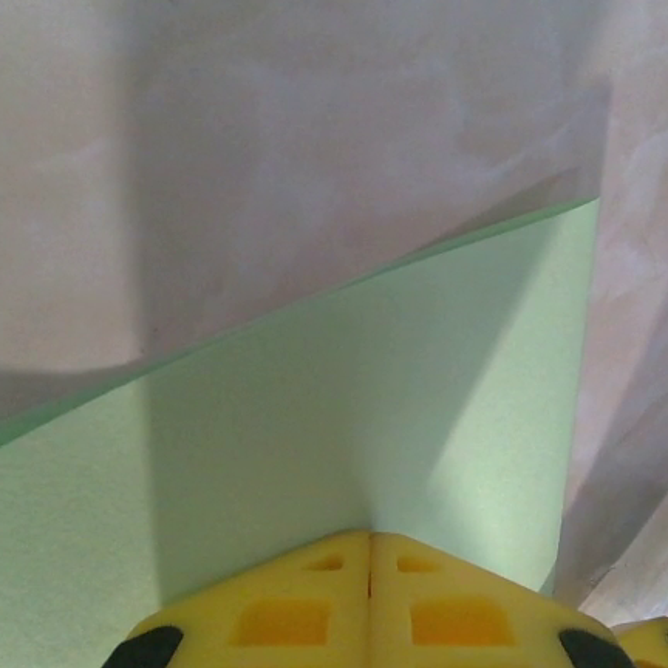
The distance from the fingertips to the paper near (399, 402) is 28 mm.
